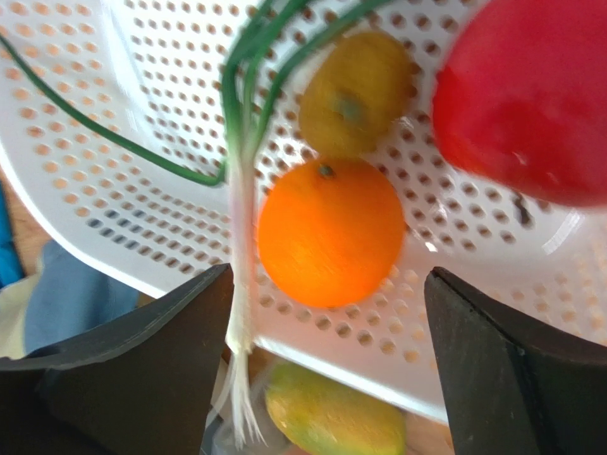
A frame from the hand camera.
Q: Estimate, in the real 3D scene, the distance from pixel (136, 326) to pixel (291, 323).
A: 11.7 centimetres.
Q: between pixel (213, 147) and pixel (291, 323) which is further from camera
A: Pixel (213, 147).
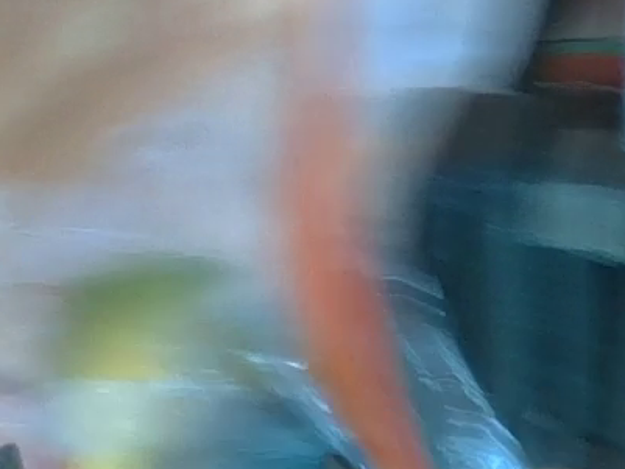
Q: Estimate, in the real 3D scene, the distance from pixel (38, 246) to pixel (441, 391).
A: 15.7 centimetres.
Q: between pixel (49, 251) and pixel (485, 173) which is further from camera
A: Pixel (49, 251).
